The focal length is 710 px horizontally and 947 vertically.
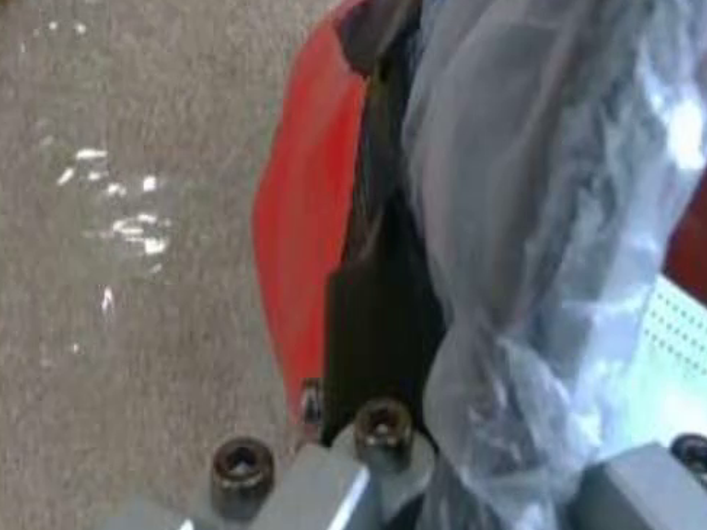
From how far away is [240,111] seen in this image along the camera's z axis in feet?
1.32

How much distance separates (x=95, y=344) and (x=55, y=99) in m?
0.10

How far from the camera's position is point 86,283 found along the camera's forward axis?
35.8 cm

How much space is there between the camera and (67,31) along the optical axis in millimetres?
376

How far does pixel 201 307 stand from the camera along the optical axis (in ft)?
1.24

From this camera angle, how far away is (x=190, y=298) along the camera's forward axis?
376 mm

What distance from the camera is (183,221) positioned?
1.251 feet

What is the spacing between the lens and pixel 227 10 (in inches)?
16.12

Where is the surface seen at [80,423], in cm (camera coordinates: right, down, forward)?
(-13.3, 5.8, 34.5)

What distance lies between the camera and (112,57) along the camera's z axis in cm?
38.2

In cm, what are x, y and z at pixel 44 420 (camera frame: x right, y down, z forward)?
(-14.9, 5.6, 34.0)

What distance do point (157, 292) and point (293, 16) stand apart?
0.15m

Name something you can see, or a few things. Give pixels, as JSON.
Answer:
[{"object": "red wall", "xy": [311, 206]}]
